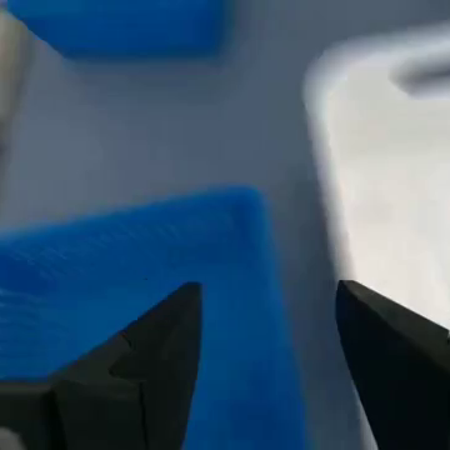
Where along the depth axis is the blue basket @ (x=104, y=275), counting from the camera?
23cm
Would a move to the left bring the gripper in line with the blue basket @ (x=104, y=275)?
Yes
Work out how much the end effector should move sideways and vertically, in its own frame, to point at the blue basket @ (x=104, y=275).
8cm left; 5cm down
